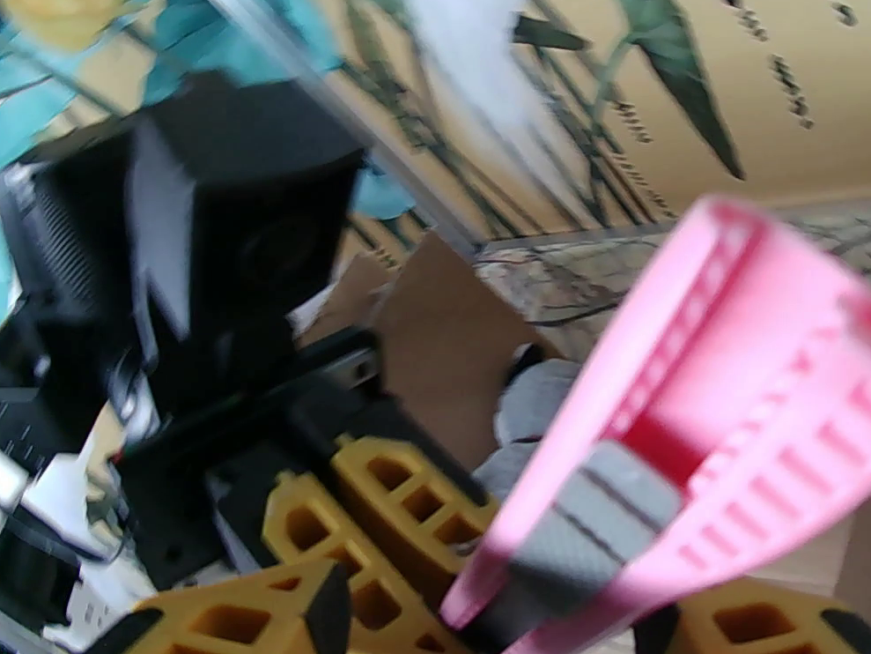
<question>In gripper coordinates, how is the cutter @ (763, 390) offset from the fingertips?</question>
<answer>Right by 0.025 meters / up by 0.046 meters / back by 0.015 meters.</answer>
